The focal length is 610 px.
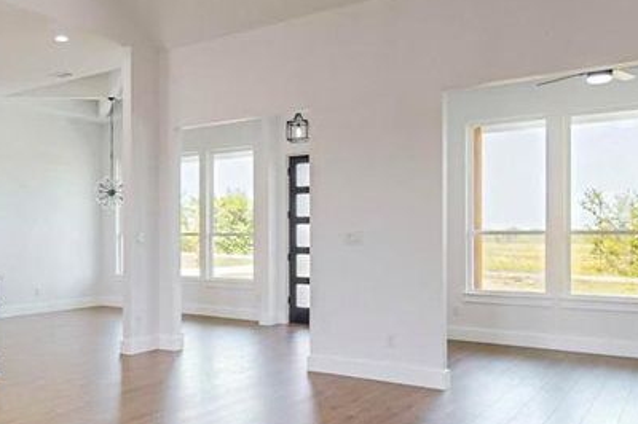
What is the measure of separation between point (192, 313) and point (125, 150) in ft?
12.1

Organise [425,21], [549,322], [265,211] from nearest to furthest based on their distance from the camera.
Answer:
[425,21] → [549,322] → [265,211]

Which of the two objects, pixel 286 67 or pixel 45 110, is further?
pixel 45 110

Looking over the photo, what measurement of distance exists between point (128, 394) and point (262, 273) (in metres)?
4.14

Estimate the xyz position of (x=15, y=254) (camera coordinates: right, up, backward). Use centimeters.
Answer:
(-460, -66, -921)

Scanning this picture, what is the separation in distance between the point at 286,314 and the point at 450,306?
8.48 ft

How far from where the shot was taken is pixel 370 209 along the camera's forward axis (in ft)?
17.2

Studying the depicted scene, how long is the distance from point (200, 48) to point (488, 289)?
4.15m

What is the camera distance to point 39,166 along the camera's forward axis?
9644 mm

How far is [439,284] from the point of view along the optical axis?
4893mm

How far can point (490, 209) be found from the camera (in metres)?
7.08

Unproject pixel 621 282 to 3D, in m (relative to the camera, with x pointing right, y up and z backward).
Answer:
(3.08, -0.74, -6.22)

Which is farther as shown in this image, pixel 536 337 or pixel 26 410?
pixel 536 337

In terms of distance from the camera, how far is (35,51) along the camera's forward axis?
6803 millimetres

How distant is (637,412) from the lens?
4184 millimetres

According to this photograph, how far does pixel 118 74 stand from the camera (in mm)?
8034

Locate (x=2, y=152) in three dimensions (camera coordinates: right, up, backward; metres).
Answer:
(-4.73, 0.87, -9.15)

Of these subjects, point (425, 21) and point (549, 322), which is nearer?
point (425, 21)

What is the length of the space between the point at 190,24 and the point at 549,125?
391 cm

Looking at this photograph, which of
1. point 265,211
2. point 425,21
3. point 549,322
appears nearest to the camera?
point 425,21

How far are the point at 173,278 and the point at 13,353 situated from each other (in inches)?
71.0

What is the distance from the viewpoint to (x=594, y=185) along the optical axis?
6.43m

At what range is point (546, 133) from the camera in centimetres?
671
